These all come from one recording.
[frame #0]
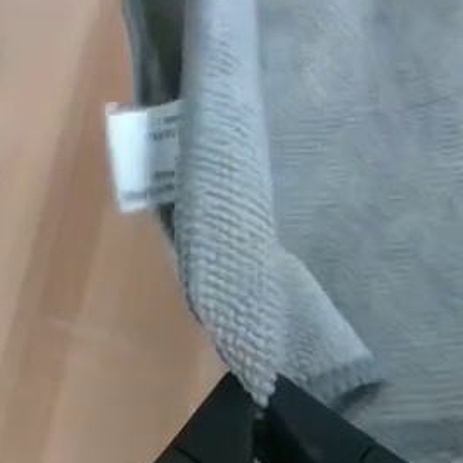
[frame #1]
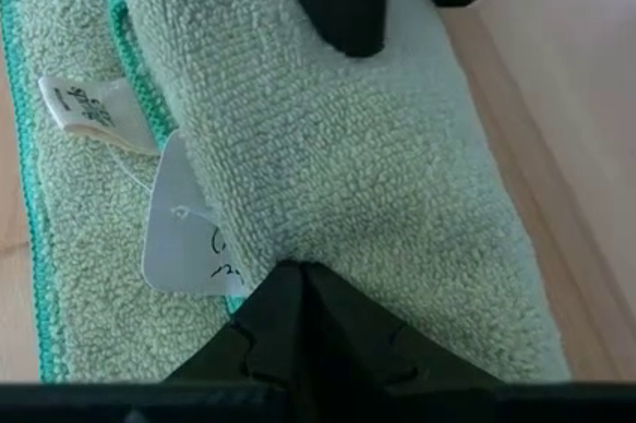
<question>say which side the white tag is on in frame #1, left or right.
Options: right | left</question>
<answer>left</answer>
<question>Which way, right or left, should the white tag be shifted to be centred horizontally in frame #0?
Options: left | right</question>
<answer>right</answer>
